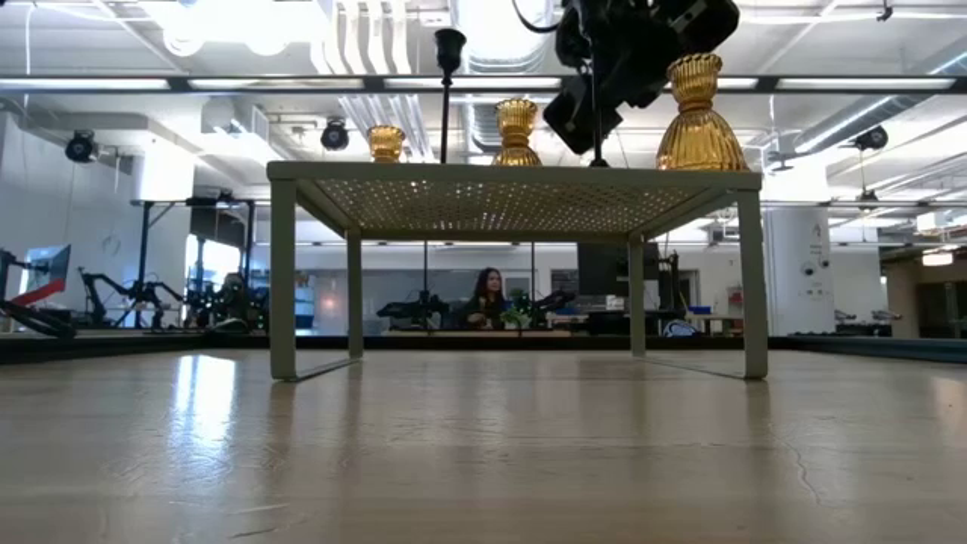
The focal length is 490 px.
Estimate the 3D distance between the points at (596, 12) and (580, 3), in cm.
1.6
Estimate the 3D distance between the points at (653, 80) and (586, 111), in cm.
5.7
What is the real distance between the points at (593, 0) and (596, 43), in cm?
3.9
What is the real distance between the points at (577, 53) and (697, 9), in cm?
17.1
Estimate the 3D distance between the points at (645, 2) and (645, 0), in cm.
0.2
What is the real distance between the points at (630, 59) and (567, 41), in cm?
16.2
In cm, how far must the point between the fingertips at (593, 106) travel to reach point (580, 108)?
2.2
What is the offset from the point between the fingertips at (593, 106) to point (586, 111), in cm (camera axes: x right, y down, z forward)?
0.0, -0.5, 2.5
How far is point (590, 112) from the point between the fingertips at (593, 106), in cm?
2.8
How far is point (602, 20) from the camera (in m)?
0.445
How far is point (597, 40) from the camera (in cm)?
46.0
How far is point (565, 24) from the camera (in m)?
0.456
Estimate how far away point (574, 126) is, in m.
0.503
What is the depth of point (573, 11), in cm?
44.6
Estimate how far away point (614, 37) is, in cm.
45.3
